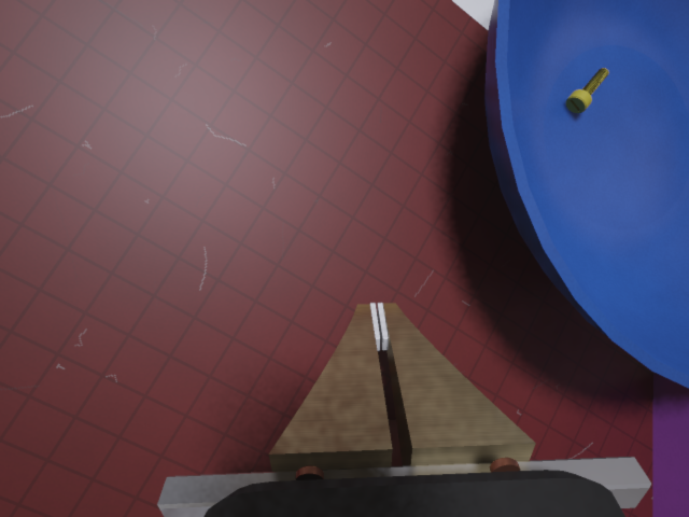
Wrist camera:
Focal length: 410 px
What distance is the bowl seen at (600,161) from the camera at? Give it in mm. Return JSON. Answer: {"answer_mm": 154}
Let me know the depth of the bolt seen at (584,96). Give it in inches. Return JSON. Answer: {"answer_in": 5.6}
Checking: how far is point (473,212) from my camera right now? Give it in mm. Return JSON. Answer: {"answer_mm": 145}
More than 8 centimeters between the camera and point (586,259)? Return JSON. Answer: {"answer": true}
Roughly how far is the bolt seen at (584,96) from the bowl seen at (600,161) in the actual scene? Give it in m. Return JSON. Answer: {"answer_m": 0.026}
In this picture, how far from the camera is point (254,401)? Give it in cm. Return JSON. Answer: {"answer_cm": 12.6}
